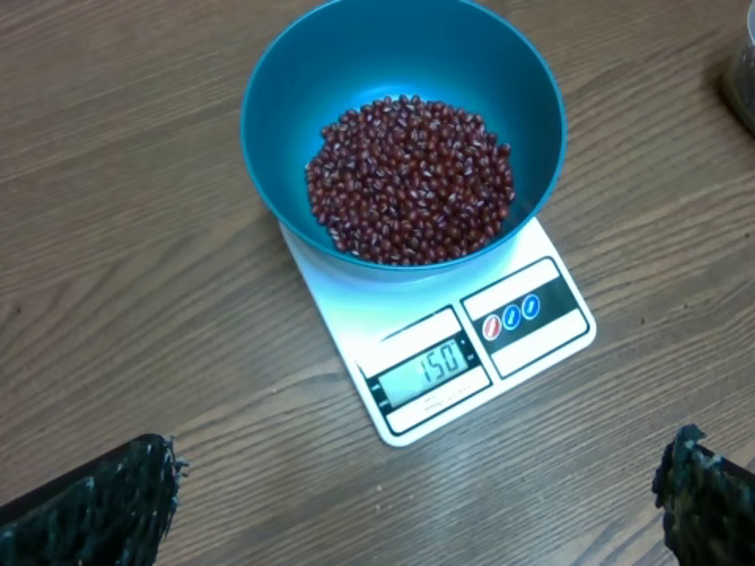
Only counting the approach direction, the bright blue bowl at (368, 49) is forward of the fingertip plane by eleven inches.
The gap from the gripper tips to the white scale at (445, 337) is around nine inches.
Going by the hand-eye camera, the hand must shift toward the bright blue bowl up.
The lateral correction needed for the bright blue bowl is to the left.
